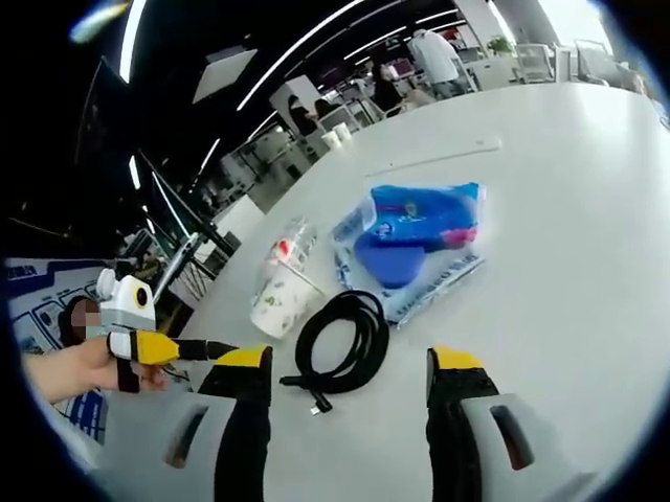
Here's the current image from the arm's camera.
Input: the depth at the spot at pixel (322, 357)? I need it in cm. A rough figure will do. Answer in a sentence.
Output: The estimated depth of the spot at pixel (322, 357) from the camera is 21 cm.
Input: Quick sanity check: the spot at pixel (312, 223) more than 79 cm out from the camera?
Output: No
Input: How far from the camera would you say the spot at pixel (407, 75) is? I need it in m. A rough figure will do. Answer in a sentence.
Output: From the lens, the spot at pixel (407, 75) is about 2.29 m away.
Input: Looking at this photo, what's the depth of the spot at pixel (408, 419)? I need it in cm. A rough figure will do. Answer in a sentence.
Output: The camera is separated from the spot at pixel (408, 419) by 12 cm.
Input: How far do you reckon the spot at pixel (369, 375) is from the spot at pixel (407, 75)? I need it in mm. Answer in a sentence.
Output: The Euclidean distance from the spot at pixel (369, 375) to the spot at pixel (407, 75) measures 3487 mm.
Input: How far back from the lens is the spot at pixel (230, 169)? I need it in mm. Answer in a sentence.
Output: From the viewpoint of this photo, the spot at pixel (230, 169) is 4633 mm away.
